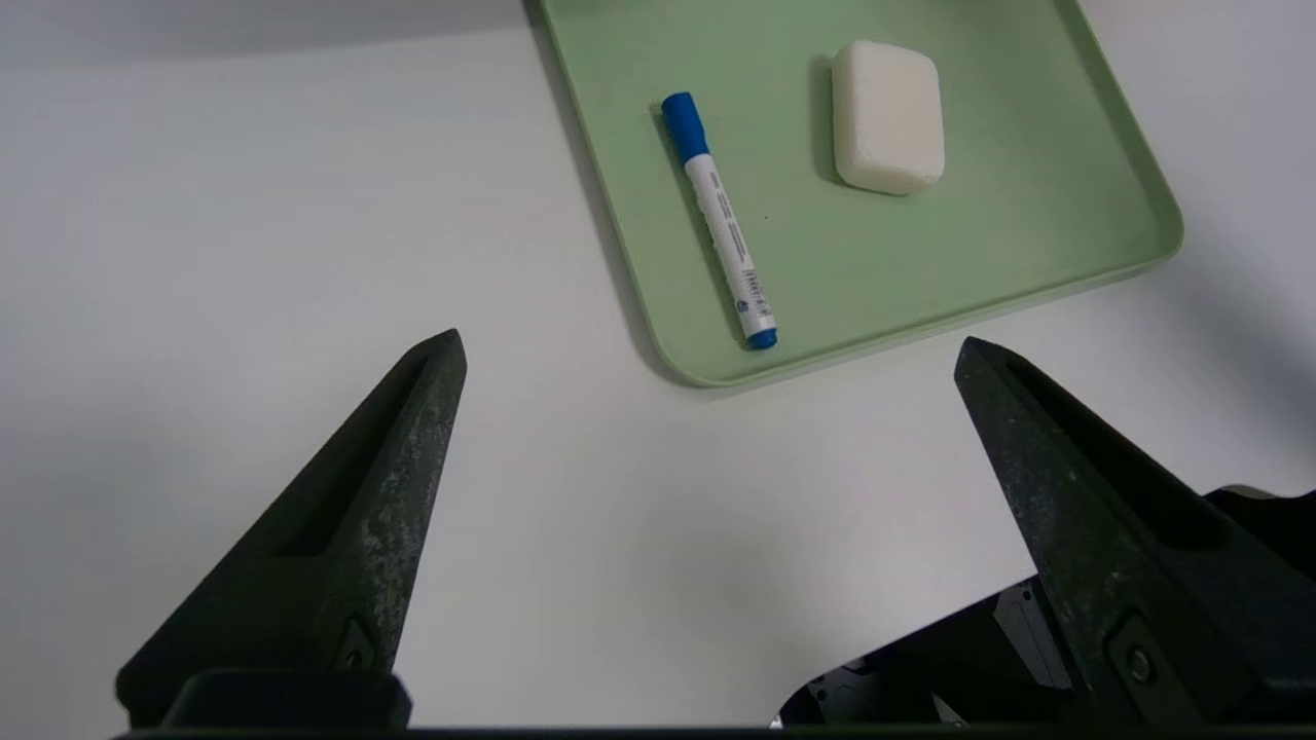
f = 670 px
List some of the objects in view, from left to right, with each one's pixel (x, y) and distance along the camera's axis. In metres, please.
- black plastic object: [324, 578], 0.072 m
- blue and white marker: [684, 123], 0.350 m
- white soap bar: [888, 138], 0.366 m
- green tray: [1051, 186], 0.425 m
- black plastic object: [1168, 611], 0.073 m

